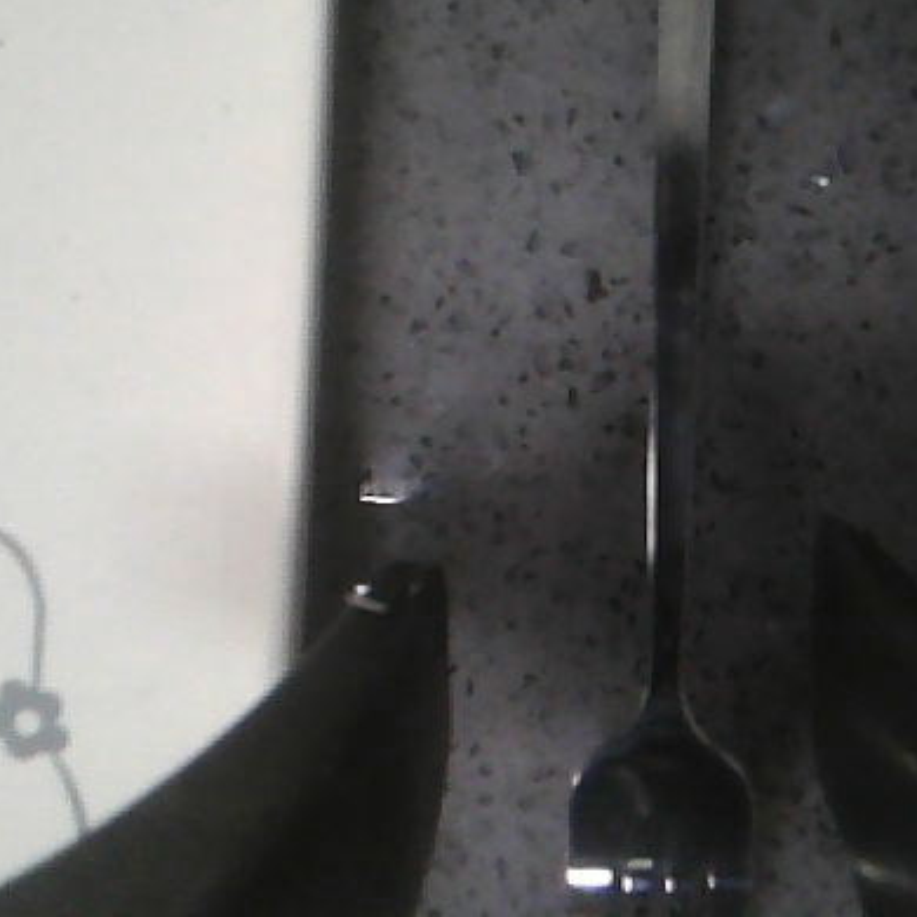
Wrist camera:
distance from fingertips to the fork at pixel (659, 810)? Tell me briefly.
5.1 centimetres, roughly.
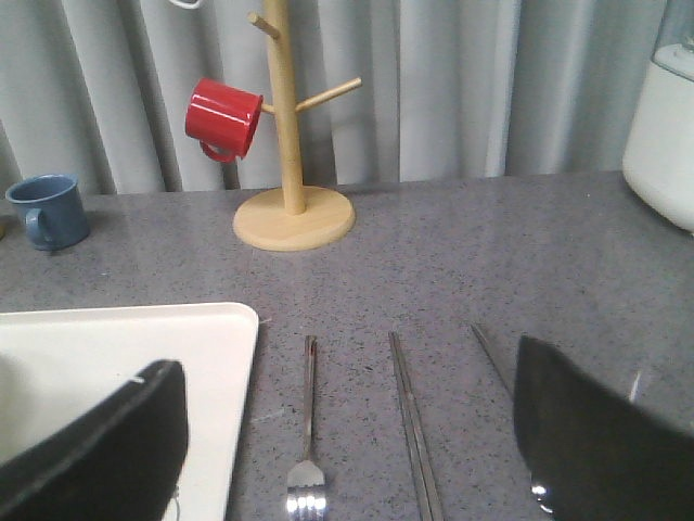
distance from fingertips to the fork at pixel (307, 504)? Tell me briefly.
26.1 centimetres, roughly.
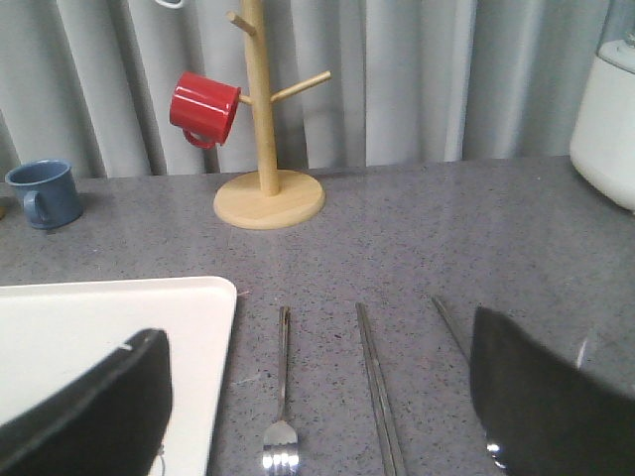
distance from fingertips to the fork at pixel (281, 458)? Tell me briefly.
26.1 centimetres, roughly.
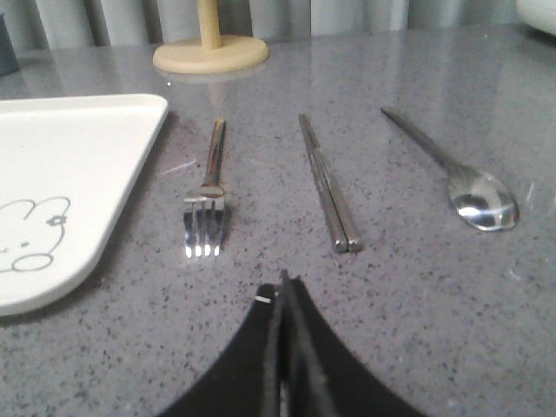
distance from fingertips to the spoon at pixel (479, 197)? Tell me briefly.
18.5 centimetres, roughly.
